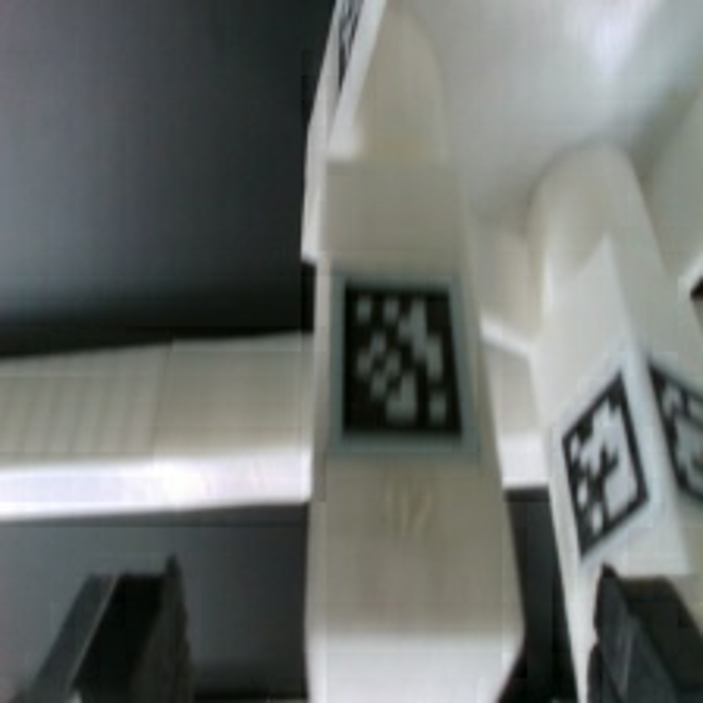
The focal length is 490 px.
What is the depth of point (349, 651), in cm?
6.9
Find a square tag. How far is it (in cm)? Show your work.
Location: (601, 456)
Edge pixels: (570, 471), (637, 457)
Apparent size = sqrt((637 - 570)^2 + (471 - 457)^2) = 68 px
Real size: about 1.6 cm
Distance = focal length * real size / apparent size = 490 * 1.6 / 68 = 11.5 cm
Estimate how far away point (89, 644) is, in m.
0.070
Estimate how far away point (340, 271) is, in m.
0.093
